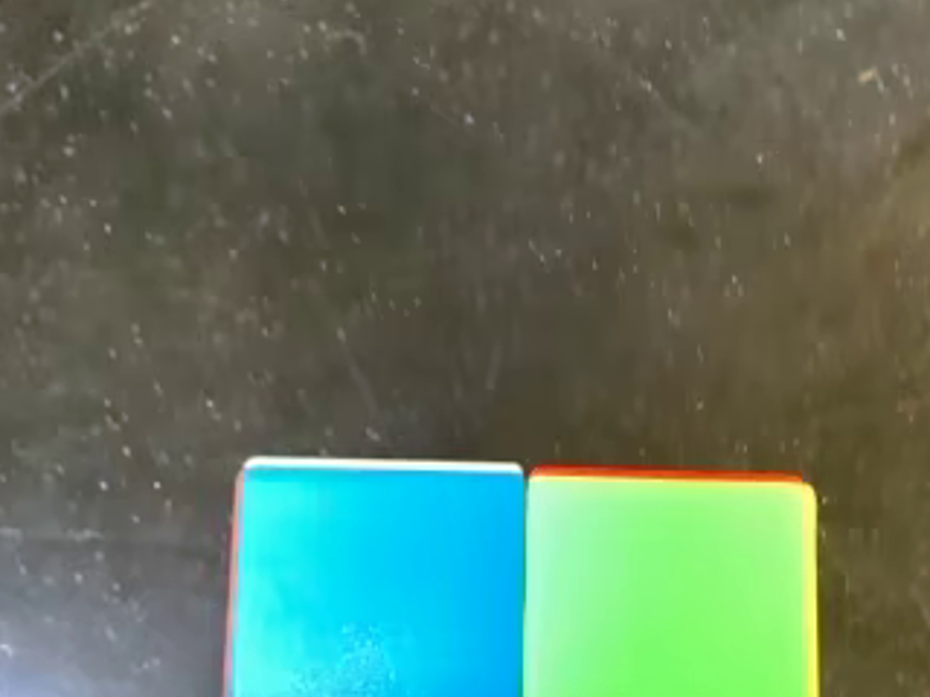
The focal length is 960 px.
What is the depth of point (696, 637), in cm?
7.9
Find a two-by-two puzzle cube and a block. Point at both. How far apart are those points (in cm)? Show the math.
Two-by-two puzzle cube: pixel (518, 640), depth: about 7.8 cm
Block: pixel (379, 544), depth: about 7.9 cm
Gap in the image plane: about 1.4 cm
Depth gap = 7.9 - 7.8 = 0.1 cm
Straight-line distance = sqrt(gap in the image plane^2 + depth gap^2) = sqrt(1.4^2 + 0.1^2) = 1.4 cm
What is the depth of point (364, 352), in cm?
16.1
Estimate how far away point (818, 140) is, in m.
0.180
